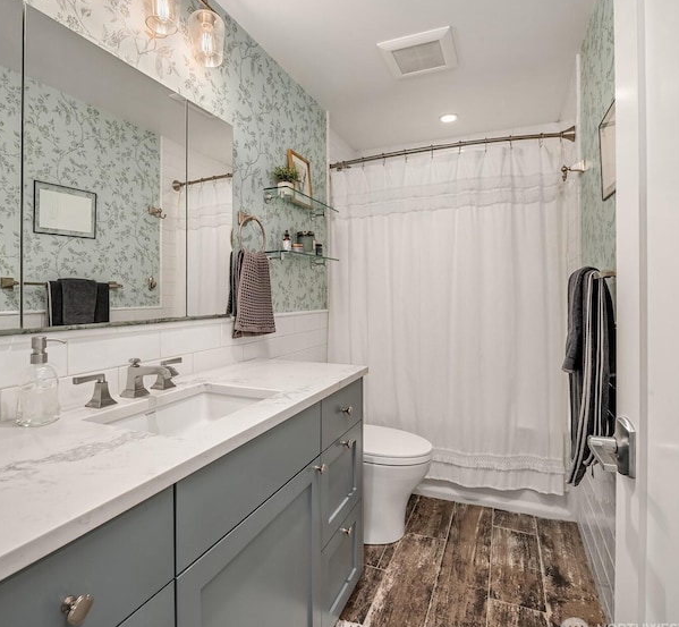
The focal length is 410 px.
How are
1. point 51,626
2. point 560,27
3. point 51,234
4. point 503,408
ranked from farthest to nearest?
point 503,408
point 560,27
point 51,234
point 51,626

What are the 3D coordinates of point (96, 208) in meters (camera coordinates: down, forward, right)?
(-0.30, 1.19, -0.70)

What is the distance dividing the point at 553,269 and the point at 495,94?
106 cm

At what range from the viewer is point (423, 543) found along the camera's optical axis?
2029 mm

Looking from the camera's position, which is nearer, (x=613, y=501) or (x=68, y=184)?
(x=68, y=184)

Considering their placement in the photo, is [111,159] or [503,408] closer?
[111,159]

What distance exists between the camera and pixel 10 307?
3.23ft

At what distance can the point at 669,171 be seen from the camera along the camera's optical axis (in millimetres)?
496

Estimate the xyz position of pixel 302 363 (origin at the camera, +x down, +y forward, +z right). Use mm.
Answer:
(218, 1779, -163)

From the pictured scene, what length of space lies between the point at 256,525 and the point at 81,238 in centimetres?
90

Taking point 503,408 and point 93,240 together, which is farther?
point 503,408

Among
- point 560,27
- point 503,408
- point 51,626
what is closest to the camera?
point 51,626

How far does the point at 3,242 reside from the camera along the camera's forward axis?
972mm

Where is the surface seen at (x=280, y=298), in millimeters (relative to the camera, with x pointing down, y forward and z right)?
(-76, 2150, -309)

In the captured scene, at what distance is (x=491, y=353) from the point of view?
7.67 feet

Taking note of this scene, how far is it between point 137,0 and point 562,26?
170 cm

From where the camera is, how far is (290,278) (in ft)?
7.37

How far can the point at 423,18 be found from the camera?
175 centimetres

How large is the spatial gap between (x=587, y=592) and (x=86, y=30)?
2658 millimetres

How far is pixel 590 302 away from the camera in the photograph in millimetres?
1326

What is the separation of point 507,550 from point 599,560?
0.44 meters

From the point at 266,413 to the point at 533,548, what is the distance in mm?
1739

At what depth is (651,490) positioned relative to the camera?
1.79 feet
